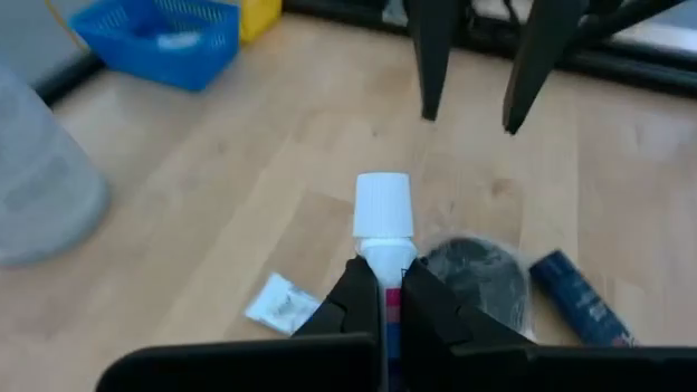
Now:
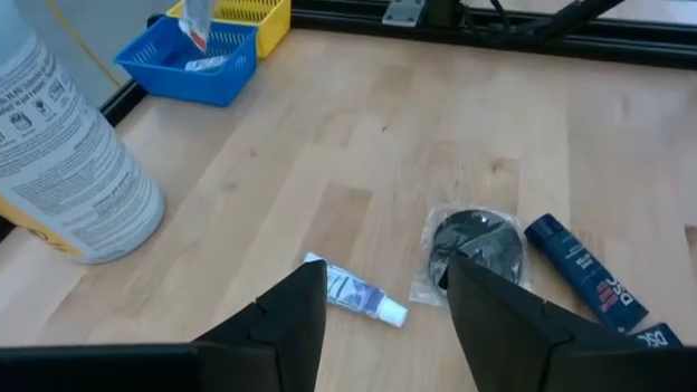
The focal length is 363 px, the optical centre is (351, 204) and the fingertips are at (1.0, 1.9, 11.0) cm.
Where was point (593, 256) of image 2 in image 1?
[609, 307]
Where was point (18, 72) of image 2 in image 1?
out of view
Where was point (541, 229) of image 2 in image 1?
[549, 269]
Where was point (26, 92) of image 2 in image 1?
out of view
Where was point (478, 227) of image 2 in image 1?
[475, 258]
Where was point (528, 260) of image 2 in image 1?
[531, 302]
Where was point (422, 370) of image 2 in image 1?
out of view
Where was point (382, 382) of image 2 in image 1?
out of view
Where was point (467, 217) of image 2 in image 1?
[463, 245]
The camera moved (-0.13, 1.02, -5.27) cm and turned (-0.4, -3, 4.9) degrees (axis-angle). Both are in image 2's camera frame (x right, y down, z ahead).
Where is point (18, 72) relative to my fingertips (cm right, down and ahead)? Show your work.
Same point in image 1: out of view, so can't triangulate
Depth ≈ 22.4 cm
Right of the camera ≈ -20.8 cm
Down from the camera ≈ -8.3 cm
From the fingertips = (right, down, depth) − fingertips = (-20.8, -8.3, 22.4) − (1.0, 1.9, 11.0) = (-21.8, -10.2, 11.4) cm
Would the fingertips close on that exact spot? no
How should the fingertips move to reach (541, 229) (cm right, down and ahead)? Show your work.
Same point in image 1: (549, 269)
Lens distortion: small
Without the rotation = (549, 269) rotated by (0.4, 3, -4.9) degrees = (579, 250)
Parallax in x = 579 − 541 = 38 px
Pixels from centre = 579 − 351 = 228 px
Depth = (focal length × move right − pixels from centre × move ahead) / parallax = (363 × (-0.13) − 228 × (-5.27)) / 38 = (-47.19 − (-1201.56)) / 38 = 1154.37 / 38 = 30.4 cm
Right of the camera = (x − centre x) × depth / focal length = (541 − 351) × 30.4 / 363 = 15.9 cm
Down from the camera = (y − centre y) × depth / focal length = (229 − 204) × 30.4 / 363 = 2.1 cm
From the fingertips = (right, down, depth) − fingertips = (15.9, 2.1, 30.4) − (1.0, 1.9, 11.0) = (14.9, 0.2, 19.4) cm
Would the fingertips close on that exact spot? no
